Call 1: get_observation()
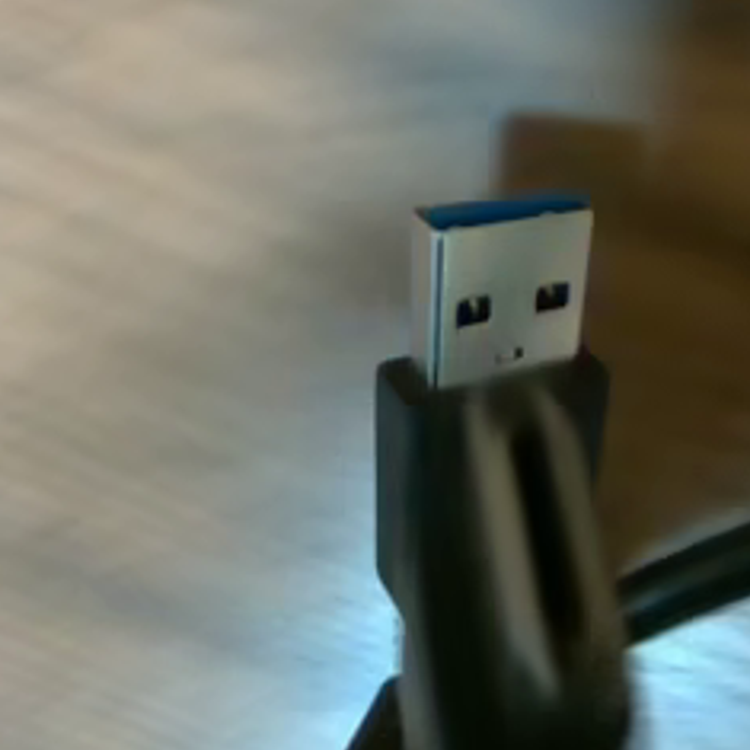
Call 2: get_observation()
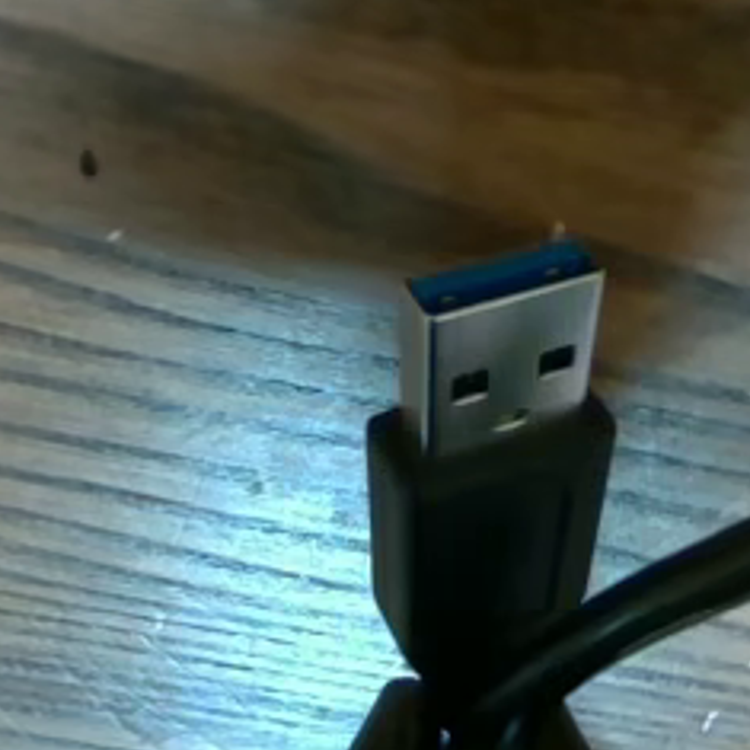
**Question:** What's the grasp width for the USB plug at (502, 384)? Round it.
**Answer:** about 2cm

